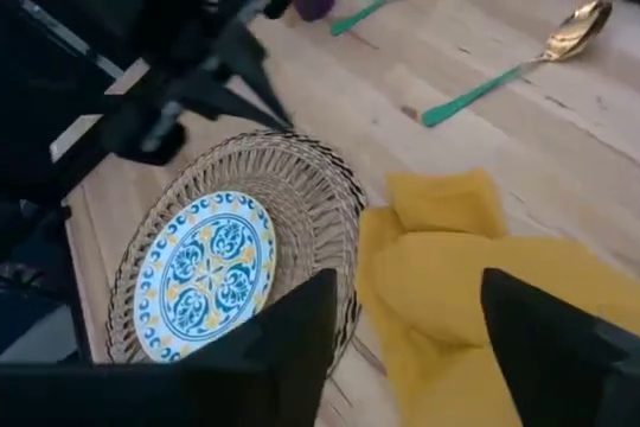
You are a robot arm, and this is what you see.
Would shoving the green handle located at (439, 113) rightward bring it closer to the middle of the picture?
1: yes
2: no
2
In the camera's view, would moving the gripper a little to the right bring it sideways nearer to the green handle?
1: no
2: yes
2
